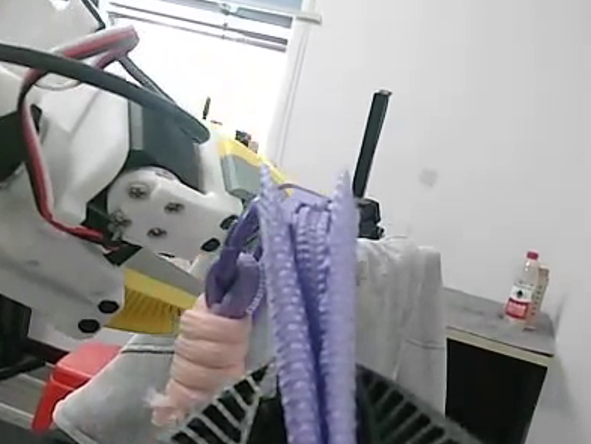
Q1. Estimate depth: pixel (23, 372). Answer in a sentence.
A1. Pixel (23, 372) lies at roughly 2.29 meters from the camera.

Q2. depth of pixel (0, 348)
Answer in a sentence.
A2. The depth of pixel (0, 348) is 2.36 meters.

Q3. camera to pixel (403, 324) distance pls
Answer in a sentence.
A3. The camera is separated from pixel (403, 324) by 0.77 meters.

